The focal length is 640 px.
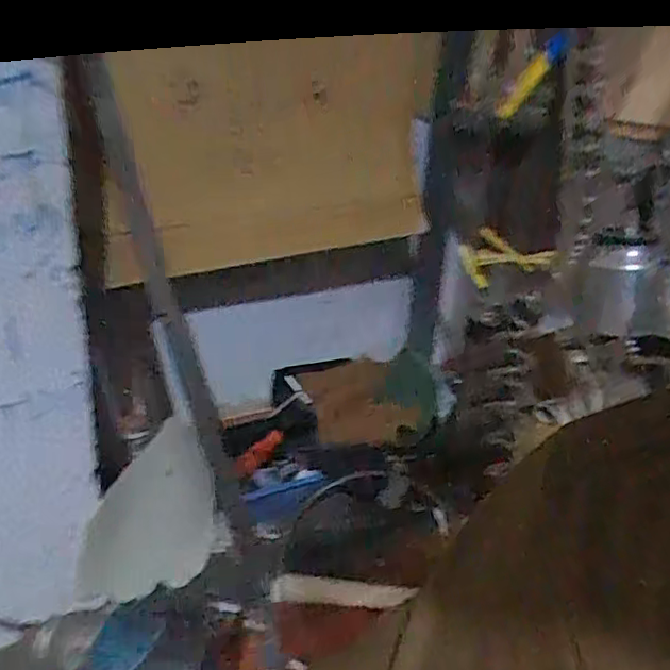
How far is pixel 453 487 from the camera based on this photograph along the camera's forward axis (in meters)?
0.95

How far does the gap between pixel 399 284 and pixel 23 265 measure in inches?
26.81

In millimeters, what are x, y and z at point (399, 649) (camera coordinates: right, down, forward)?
(26, 129, 264)

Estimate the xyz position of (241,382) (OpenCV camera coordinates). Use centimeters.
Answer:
(-16.6, 8.4, 114.7)

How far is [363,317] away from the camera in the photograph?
117.5cm

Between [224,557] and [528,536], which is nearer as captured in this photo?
[528,536]

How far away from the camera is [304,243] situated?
2.697ft

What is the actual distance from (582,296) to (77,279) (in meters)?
0.61

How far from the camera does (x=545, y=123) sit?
808mm

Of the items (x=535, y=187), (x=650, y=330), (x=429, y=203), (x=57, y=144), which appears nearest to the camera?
(x=57, y=144)

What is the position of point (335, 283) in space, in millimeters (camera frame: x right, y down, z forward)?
(1, -82, 1024)

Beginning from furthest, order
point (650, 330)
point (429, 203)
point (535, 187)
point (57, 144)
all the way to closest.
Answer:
point (429, 203)
point (535, 187)
point (650, 330)
point (57, 144)

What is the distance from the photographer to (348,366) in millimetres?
1148

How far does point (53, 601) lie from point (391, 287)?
2.303 feet

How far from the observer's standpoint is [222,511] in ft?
2.84

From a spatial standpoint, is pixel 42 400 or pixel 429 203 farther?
pixel 429 203

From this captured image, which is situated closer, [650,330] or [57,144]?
[57,144]

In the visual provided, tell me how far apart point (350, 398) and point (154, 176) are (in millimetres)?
559

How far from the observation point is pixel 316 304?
1.06 meters

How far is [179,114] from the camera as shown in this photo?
1.315 feet

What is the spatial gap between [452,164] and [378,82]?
0.41 meters

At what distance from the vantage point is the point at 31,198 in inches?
22.12

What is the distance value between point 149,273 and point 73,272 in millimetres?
238
